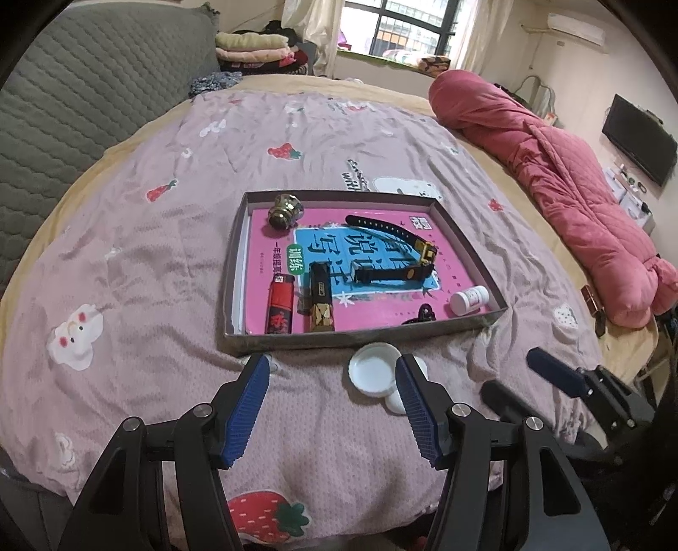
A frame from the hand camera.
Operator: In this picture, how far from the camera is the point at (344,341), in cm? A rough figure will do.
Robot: 23 cm
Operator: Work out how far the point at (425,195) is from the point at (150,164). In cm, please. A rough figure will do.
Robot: 57 cm
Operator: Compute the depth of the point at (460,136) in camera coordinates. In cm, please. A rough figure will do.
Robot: 88 cm
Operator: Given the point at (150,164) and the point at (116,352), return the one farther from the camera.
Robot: the point at (150,164)
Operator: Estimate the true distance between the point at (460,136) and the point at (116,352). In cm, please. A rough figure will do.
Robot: 124 cm
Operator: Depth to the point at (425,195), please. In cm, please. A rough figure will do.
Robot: 47 cm
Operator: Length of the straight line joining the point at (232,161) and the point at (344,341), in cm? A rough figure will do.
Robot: 42 cm
